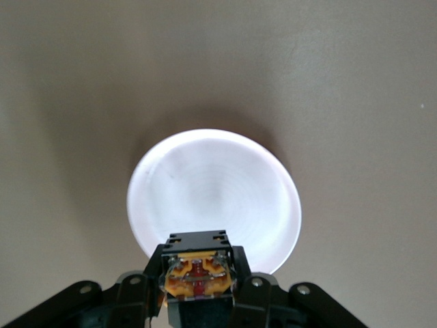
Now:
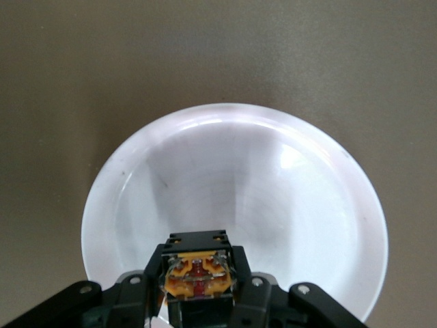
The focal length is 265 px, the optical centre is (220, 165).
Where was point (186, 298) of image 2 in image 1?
moved
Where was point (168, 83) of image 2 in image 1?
[166, 118]
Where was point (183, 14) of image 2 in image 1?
[168, 78]
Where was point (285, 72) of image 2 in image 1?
[231, 104]
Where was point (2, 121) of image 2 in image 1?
[77, 150]
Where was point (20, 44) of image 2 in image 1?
[82, 105]
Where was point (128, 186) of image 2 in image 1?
[151, 179]
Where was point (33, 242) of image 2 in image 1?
[101, 218]
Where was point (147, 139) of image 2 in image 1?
[157, 152]
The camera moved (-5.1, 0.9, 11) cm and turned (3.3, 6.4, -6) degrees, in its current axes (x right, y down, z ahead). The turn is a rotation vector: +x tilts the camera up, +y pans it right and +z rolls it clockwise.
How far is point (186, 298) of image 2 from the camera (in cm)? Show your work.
Same point in image 1: it moved, so can't triangulate
Estimated depth ≈ 11.8 cm
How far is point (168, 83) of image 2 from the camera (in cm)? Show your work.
Same point in image 1: (166, 118)
Lens distortion: small
Corrected for the turn = (166, 118) rotated by (-3.3, -6.4, 6) degrees = (140, 125)
Shift in y = 125 - 83 = 42 px
Pixels from centre = 125 - 165 = -40 px
Depth = (focal length × move down - pixels from centre × move ahead) / shift = (265 × 0.9 - (-40) × 11) / 42 = (238.5 - (-440)) / 42 = 678.5 / 42 = 16.2 cm
